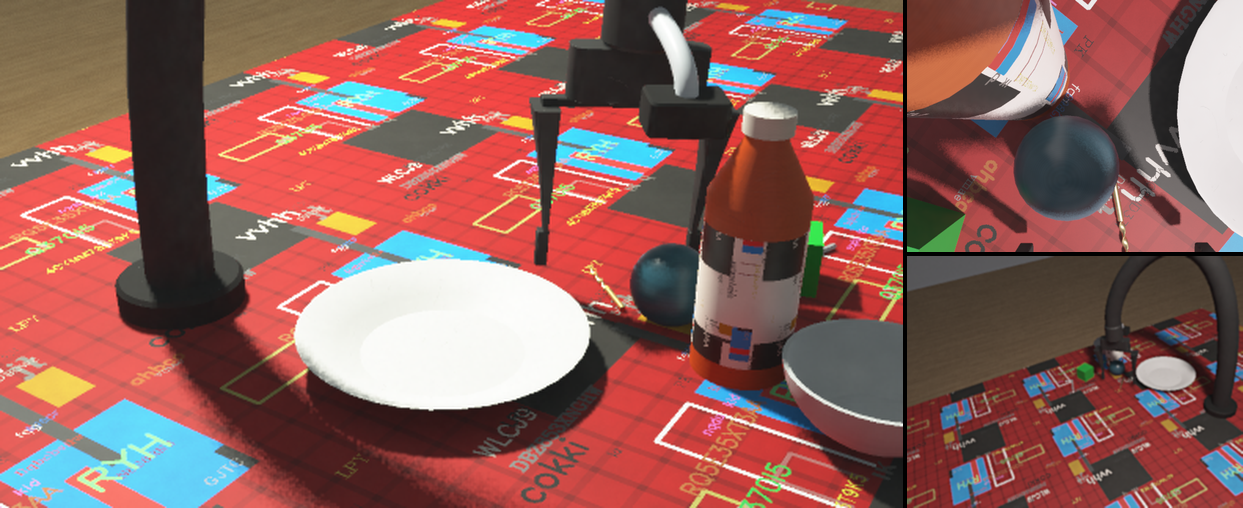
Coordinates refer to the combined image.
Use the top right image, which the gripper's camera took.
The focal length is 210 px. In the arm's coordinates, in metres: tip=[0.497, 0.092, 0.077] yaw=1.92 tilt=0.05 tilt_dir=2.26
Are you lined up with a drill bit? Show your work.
Drill bit: pixel (1122, 225)
Where the gripper would land: (1110, 234)
Gap right in the picture ≈ 0.008 m
Gap up in the picture ≈ 0.009 m
Picture right, in the arm's axes = (cos(yaw), sin(yaw)) = (cos(1.92), sin(1.92)) = (-0.342, 0.940)
Picture up, in the arm's axes = (-sin(yaw), cos(yaw)) = (-0.940, -0.342)
Move = gap right · picture right + gap up · picture up = 0.008 · (-0.342, 0.940) + 0.009 · (-0.940, -0.342) = (-0.011, 0.004) m
Goal = tip + move = (0.497, 0.092) + (-0.011, 0.004) = (0.486, 0.096) m
Length of the move = √((-0.011)² + 0.004²) = 0.012 m
Lined up (within 0.02 m)? 0.012 < 0.02, so yes
